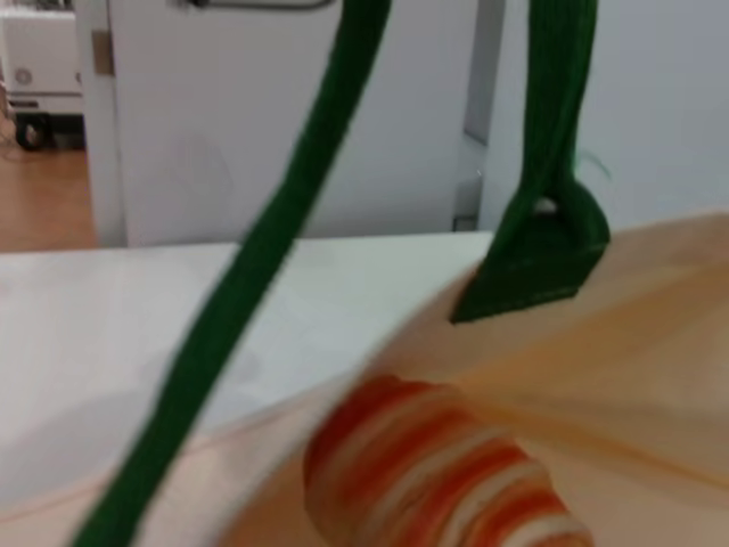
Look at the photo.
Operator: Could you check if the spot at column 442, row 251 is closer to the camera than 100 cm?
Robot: Yes.
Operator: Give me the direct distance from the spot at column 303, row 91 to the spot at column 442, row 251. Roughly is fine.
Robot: It's about 22 cm.
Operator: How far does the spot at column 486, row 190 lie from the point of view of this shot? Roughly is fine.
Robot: Depth: 83 cm.
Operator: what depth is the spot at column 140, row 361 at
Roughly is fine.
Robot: The spot at column 140, row 361 sits about 51 cm away.
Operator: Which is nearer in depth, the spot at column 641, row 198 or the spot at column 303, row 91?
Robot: Closer: the spot at column 641, row 198
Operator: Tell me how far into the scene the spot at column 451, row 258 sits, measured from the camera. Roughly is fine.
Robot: 71 cm.
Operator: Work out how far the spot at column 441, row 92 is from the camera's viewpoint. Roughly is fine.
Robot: The depth is 75 cm.
